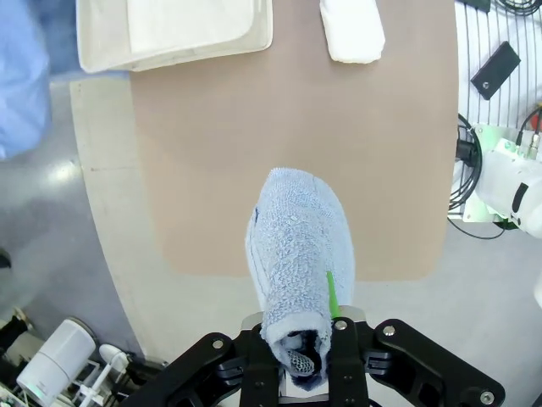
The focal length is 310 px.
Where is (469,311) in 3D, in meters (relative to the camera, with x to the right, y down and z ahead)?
(1.288, 0.672, 1.607)

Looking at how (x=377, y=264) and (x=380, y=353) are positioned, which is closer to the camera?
(x=380, y=353)

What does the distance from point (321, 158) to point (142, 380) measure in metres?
2.606

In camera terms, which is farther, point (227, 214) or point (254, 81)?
point (227, 214)

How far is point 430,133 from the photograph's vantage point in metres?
0.470

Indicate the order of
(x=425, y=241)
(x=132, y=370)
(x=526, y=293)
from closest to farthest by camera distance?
(x=425, y=241) → (x=526, y=293) → (x=132, y=370)

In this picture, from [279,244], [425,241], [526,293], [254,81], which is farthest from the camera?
[526,293]

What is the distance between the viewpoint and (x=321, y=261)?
13.8cm

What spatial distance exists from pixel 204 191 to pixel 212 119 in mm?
139

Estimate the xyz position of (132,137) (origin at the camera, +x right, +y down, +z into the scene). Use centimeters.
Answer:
(-73.6, -37.2, 150.5)

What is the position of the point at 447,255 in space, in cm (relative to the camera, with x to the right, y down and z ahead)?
(98.3, 26.7, 149.1)

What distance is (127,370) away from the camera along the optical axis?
223.5 centimetres

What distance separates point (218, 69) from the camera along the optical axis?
48.7cm

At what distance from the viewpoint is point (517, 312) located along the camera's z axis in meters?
1.565

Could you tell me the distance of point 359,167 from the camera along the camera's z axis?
51.7 cm

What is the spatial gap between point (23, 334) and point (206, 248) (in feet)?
13.234

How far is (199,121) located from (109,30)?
0.795ft

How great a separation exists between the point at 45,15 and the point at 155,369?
2581 millimetres

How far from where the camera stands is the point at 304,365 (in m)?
0.099

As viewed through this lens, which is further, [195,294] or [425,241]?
[195,294]

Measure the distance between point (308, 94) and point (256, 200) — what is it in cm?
21.5

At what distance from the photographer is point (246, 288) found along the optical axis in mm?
1755

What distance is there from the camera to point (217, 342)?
0.103m
